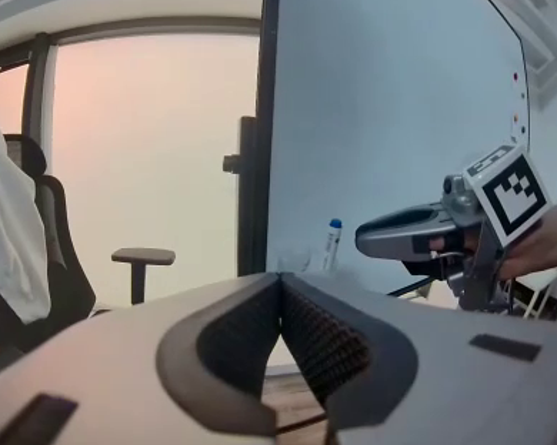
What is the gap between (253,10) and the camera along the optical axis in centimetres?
66.7

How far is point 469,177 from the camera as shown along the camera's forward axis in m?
0.174

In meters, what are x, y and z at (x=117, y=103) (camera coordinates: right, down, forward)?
(-0.814, -0.555, 0.810)

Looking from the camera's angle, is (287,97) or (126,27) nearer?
(287,97)

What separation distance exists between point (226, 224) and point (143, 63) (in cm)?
93.6

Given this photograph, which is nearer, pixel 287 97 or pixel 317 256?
pixel 287 97

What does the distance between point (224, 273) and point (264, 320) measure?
115.3cm

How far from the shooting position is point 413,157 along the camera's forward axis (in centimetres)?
33.3

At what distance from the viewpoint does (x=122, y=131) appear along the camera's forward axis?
86.3 cm

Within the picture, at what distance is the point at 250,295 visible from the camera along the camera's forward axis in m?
0.092

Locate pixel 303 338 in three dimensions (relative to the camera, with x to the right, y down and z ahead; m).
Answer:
(0.011, 0.054, 0.097)

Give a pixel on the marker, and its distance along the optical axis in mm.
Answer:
(332, 241), 272 mm

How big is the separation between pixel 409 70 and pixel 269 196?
0.325 meters

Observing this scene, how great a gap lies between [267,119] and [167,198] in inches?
37.22

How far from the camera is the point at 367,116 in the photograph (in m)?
0.278

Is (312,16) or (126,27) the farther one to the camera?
(126,27)

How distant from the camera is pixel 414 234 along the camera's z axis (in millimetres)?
187

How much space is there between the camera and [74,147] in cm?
83.8
